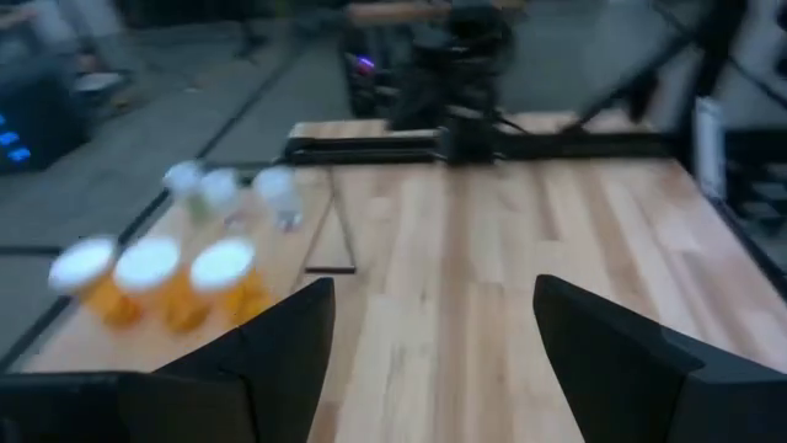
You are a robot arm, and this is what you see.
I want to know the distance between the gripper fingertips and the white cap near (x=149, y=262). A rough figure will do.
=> It measures 11in.
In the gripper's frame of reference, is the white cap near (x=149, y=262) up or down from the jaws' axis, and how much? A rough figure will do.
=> You'd move 3in down.
